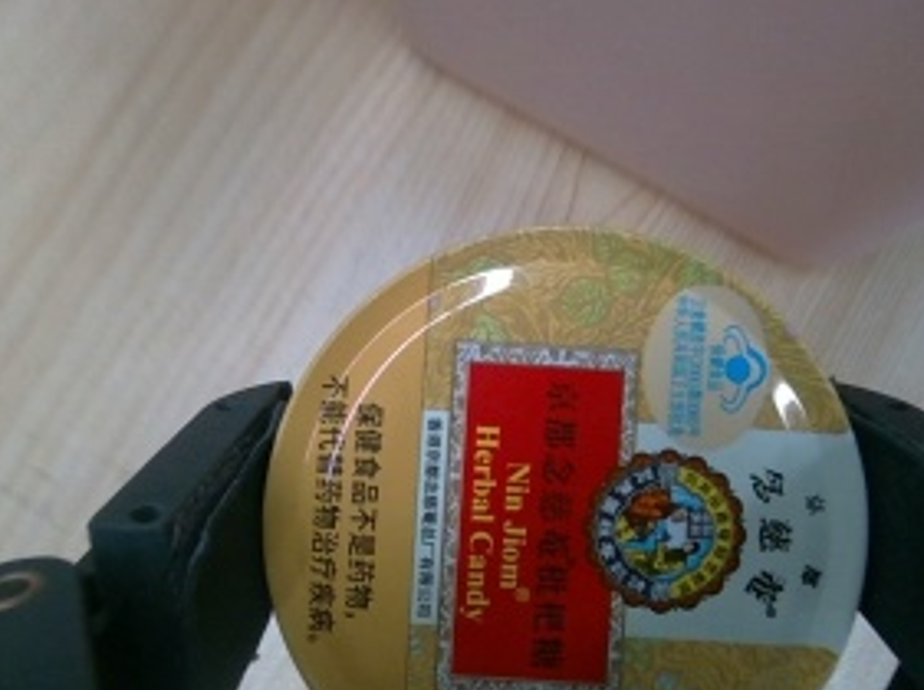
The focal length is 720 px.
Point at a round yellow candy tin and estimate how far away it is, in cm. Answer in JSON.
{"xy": [567, 487], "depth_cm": 7.5}
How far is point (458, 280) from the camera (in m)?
0.077
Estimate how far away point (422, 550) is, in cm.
7.6
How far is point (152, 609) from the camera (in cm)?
6.4
